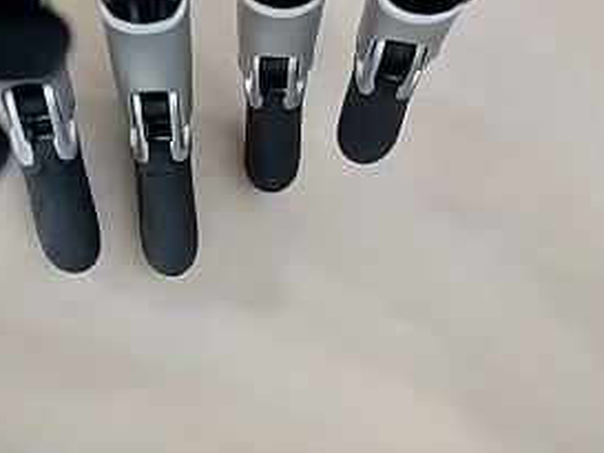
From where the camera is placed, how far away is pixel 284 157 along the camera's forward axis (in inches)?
8.10

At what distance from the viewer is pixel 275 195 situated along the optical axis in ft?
0.813

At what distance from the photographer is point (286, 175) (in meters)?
0.217

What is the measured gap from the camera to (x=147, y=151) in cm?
18.2

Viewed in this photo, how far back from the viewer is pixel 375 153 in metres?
0.184

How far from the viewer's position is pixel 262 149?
20.0 cm

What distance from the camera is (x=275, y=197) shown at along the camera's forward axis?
251 mm

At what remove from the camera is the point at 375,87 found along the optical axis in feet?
0.551

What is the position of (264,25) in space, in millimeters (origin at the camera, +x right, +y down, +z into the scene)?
(-7, -35, 130)

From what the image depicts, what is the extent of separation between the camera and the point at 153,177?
191mm
